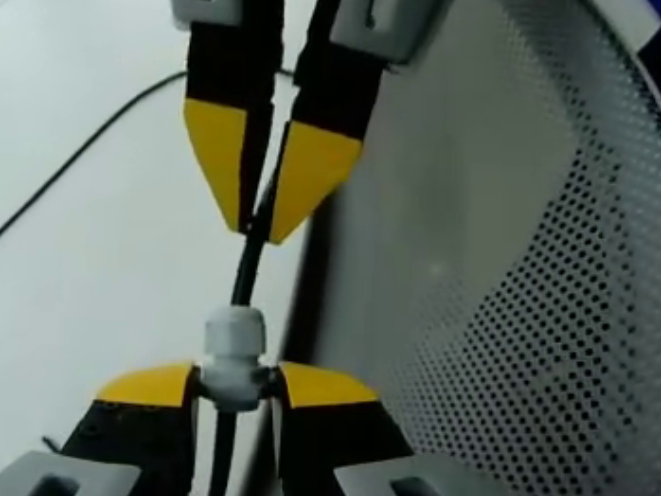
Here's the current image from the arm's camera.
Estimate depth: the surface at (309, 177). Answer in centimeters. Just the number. 11.0
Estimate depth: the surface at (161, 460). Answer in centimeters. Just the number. 6.4
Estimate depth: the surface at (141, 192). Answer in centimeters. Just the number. 34.7
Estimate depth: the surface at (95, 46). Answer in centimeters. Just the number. 45.6
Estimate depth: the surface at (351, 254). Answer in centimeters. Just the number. 30.6
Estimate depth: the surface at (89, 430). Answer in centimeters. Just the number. 6.5
